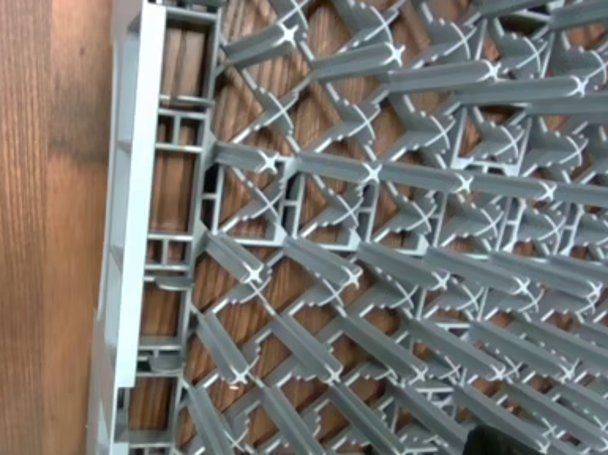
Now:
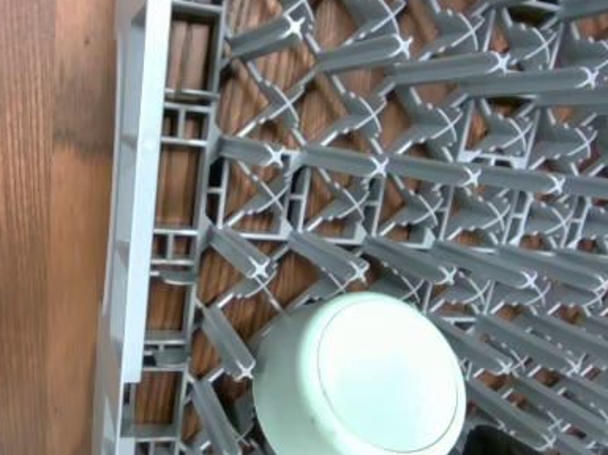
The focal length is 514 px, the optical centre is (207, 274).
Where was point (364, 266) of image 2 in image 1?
[357, 271]
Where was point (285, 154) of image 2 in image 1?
[278, 160]
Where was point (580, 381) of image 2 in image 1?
[574, 387]
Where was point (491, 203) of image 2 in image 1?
[485, 209]
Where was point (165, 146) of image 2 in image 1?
[159, 152]
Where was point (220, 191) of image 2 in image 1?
[215, 197]
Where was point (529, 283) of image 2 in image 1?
[522, 289]
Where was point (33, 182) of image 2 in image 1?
[29, 191]
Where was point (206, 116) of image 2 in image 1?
[201, 122]
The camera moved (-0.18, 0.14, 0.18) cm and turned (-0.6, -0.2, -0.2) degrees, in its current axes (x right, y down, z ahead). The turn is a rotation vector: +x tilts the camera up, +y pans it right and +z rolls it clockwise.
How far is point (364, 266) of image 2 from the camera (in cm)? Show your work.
Same point in image 1: (357, 271)
Lens distortion: small
Without the rotation = (357, 271) rotated by (0.6, 0.2, 0.2) degrees = (359, 266)
Disparity in x = 359 − 364 = -5 px, too small to triangulate
Estimated depth ≈ 30.9 cm
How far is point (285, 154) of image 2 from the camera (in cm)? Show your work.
Same point in image 1: (278, 160)
Lens distortion: small
Without the rotation = (278, 160) rotated by (0.6, 0.2, 0.2) degrees = (280, 155)
Disparity in x = 280 − 285 = -5 px, too small to triangulate
Estimated depth ≈ 31.0 cm
